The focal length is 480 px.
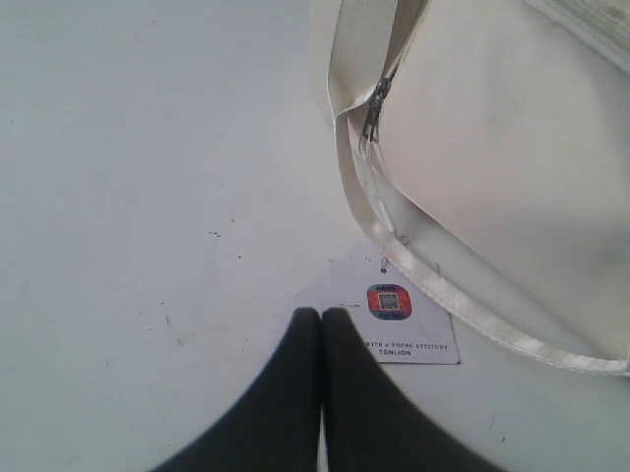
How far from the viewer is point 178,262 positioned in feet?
1.02

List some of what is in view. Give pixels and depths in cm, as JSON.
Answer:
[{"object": "small paper card", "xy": [399, 317], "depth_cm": 28.0}]

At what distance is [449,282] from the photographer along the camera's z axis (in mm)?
295

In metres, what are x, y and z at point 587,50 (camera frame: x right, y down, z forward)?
(0.118, -0.071, 0.211)

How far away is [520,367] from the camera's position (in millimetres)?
261

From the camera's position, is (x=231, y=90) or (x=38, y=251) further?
(x=231, y=90)

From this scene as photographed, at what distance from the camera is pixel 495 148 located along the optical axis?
244 millimetres

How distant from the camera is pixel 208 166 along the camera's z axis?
15.09 inches

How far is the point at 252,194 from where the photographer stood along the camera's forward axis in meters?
0.36

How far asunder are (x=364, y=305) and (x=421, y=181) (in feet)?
0.27

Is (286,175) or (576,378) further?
(286,175)

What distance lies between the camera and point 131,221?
13.31 inches

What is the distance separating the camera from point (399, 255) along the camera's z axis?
0.31 metres

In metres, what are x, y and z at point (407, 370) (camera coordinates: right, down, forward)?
(0.049, 0.083, 0.258)

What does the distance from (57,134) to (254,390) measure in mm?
405

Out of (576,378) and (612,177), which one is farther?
(576,378)

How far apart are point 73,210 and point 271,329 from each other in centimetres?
17.6

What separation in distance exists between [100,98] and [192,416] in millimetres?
330
